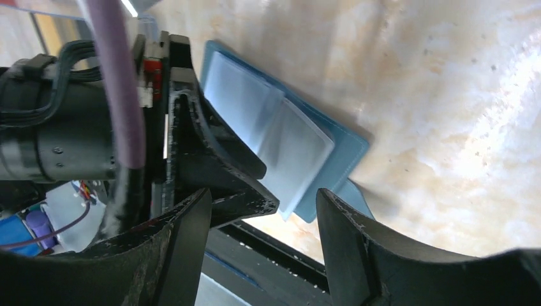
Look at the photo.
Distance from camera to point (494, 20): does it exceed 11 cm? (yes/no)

yes

